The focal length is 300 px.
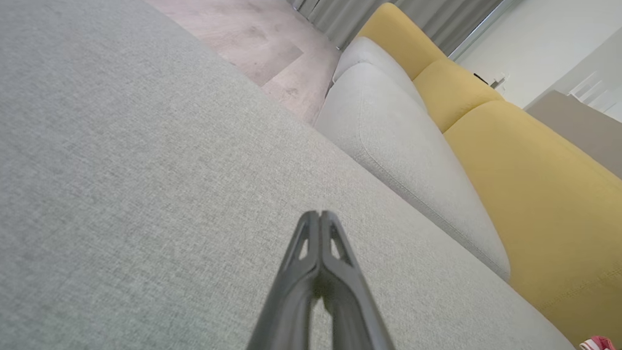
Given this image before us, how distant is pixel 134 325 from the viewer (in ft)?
0.388

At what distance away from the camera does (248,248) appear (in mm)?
178

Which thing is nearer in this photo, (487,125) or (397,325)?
(397,325)

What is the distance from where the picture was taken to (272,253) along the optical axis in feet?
0.612

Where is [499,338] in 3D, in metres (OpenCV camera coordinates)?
(0.198, 0.172, 0.295)

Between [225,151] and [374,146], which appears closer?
[225,151]

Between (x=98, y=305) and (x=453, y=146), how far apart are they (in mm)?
1544

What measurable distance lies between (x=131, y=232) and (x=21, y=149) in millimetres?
63

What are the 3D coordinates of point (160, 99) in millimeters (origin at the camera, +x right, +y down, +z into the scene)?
(-111, -55, 226)

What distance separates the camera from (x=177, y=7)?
1341 millimetres

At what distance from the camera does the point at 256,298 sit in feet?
0.517

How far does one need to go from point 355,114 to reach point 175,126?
61.0cm

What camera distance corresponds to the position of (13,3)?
0.679 ft

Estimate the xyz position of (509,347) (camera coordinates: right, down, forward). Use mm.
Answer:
(213, 184, 298)

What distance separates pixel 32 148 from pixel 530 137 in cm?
133.0

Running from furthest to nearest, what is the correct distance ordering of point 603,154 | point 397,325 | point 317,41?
point 317,41
point 603,154
point 397,325

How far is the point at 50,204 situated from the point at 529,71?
7.796ft

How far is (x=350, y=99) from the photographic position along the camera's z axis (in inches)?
35.99

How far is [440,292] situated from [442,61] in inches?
100.07

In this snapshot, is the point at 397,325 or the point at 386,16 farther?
the point at 386,16

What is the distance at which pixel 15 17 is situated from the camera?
0.197 metres

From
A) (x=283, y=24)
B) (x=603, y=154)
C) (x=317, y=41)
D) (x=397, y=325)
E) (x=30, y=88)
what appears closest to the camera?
(x=30, y=88)

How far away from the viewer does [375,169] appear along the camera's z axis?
600 mm
